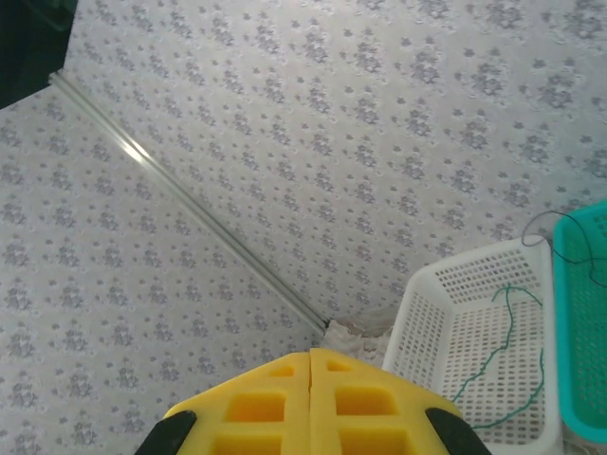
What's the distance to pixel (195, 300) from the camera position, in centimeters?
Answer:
About 91.2 cm
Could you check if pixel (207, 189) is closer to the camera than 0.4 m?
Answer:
No
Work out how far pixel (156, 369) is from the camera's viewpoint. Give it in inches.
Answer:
About 31.7 in
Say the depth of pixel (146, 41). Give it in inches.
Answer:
About 27.9 in
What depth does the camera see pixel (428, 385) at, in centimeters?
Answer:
About 63.5 cm
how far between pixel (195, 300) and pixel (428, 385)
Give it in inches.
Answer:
About 22.2 in
